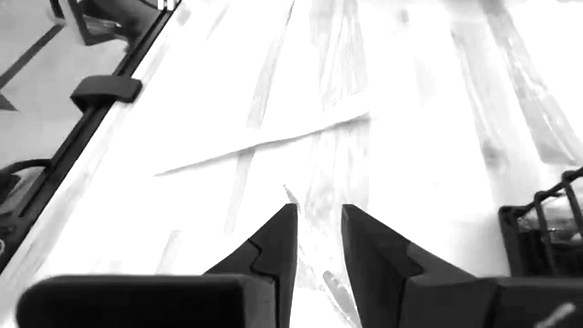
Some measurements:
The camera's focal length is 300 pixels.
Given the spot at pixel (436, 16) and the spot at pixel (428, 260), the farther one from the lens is the spot at pixel (436, 16).
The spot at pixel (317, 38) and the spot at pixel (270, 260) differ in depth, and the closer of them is the spot at pixel (270, 260).
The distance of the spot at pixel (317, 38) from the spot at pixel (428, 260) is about 299 millimeters.
